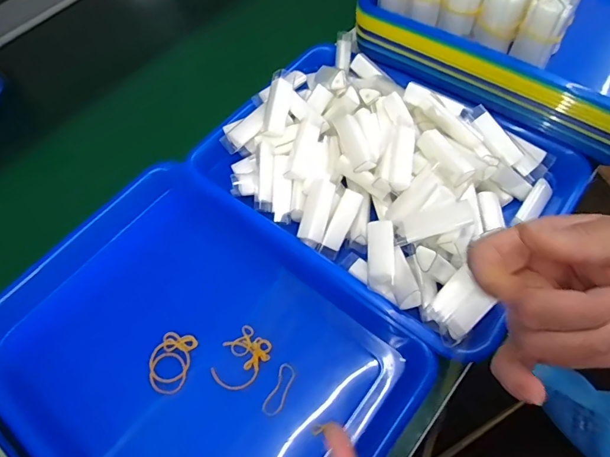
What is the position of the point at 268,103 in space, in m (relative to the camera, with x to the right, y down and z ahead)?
(-0.036, -0.123, 0.410)

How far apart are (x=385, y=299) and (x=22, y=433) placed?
0.296 m

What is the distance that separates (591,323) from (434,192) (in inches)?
7.03

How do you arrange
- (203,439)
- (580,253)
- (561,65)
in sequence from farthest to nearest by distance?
(561,65)
(203,439)
(580,253)

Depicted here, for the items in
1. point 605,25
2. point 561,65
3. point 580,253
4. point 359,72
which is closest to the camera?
point 580,253

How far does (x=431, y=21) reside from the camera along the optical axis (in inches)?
16.86

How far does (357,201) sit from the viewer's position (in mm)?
371

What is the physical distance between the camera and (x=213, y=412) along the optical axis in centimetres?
33.6

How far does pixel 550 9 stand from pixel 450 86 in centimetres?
11.2

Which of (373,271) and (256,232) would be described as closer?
(373,271)

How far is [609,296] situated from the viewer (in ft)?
0.617

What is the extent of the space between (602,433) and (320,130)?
316mm

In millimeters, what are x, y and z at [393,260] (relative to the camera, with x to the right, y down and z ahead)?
(73, 26, 344)

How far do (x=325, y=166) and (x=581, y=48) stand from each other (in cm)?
46.3

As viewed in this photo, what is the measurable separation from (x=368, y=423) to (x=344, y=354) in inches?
2.25

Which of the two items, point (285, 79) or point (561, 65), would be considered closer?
point (285, 79)

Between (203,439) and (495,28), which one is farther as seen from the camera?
(495,28)

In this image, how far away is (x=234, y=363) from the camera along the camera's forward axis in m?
0.346

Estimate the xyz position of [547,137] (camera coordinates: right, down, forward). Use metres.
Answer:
(0.239, -0.089, 0.412)

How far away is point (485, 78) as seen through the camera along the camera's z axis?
0.412 m

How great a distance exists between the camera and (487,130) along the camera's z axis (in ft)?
1.275

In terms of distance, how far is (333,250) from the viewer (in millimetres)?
376

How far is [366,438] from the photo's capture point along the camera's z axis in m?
0.314
